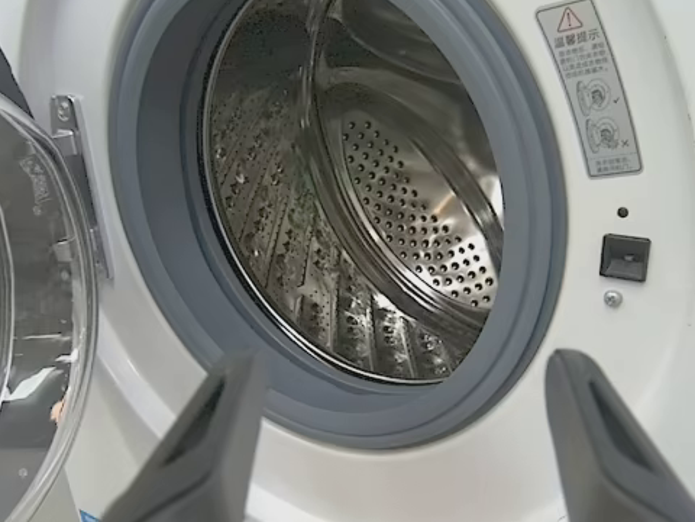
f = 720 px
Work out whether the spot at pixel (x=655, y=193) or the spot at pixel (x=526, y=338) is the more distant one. The more distant is the spot at pixel (x=526, y=338).
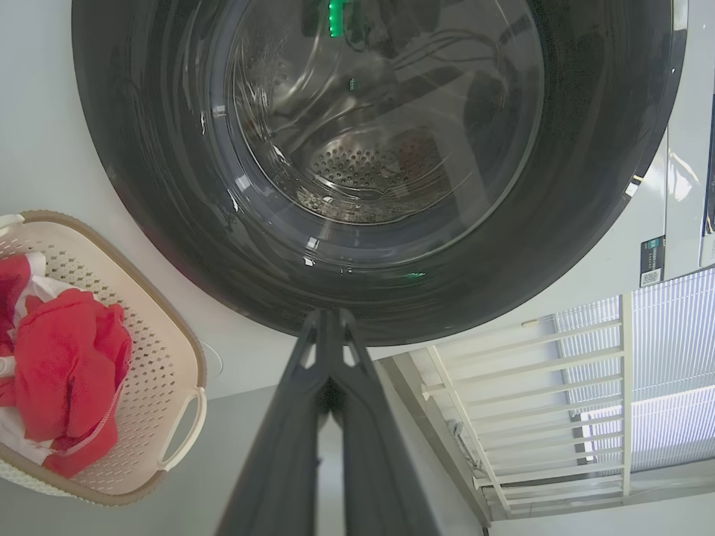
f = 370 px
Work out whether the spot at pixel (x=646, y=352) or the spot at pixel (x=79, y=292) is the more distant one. The more distant is the spot at pixel (x=646, y=352).
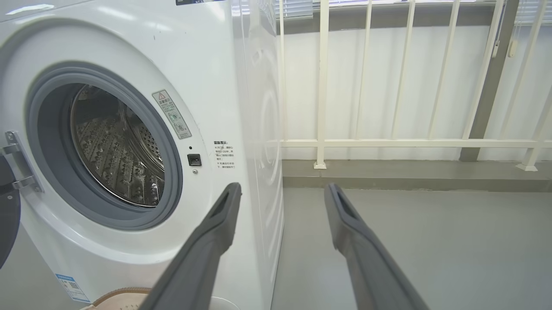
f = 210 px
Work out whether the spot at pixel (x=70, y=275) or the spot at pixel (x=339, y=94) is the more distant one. The more distant is the spot at pixel (x=339, y=94).
